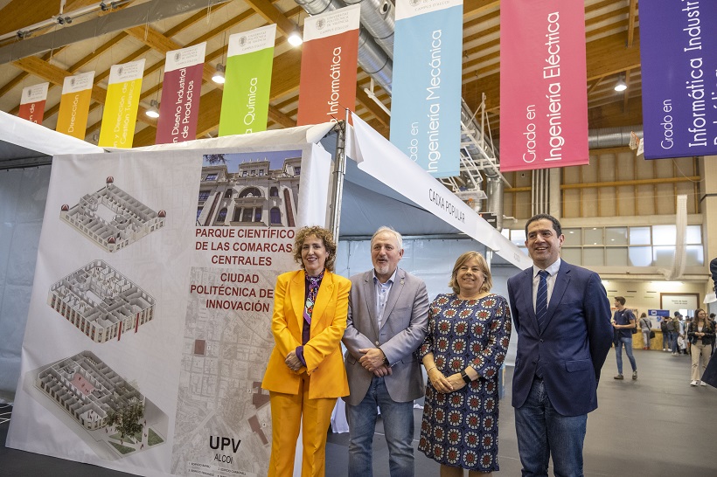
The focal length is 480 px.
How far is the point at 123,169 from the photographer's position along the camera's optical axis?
2988 millimetres

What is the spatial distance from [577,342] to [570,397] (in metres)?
0.21

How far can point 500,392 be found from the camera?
5957 millimetres

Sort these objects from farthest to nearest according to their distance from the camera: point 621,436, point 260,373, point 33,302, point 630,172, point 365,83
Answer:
point 630,172, point 365,83, point 621,436, point 33,302, point 260,373

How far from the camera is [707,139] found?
331 cm

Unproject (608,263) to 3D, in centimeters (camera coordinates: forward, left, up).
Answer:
(1691, -873, -87)

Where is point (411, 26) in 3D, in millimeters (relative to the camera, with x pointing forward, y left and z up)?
(4582, -502, 2011)

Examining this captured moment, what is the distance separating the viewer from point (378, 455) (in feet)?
10.3

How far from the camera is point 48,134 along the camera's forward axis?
3.49 m

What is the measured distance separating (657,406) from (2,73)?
12.1 metres

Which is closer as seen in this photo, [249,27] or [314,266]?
[314,266]

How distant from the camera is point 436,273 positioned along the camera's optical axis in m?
5.85

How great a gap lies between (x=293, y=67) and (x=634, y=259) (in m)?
13.5

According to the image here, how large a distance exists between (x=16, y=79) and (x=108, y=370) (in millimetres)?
9445

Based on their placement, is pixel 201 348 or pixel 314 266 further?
pixel 201 348

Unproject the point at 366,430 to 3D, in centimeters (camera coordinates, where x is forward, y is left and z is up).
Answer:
(214, -4, -85)

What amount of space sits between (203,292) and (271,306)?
1.42 feet

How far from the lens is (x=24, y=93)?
770 centimetres

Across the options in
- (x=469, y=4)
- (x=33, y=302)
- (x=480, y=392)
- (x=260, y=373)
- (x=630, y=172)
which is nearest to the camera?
(x=480, y=392)

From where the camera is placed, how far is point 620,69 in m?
10.3

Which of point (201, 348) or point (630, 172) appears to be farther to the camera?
point (630, 172)

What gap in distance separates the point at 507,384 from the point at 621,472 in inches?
159

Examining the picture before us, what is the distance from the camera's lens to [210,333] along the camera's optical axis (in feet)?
8.59
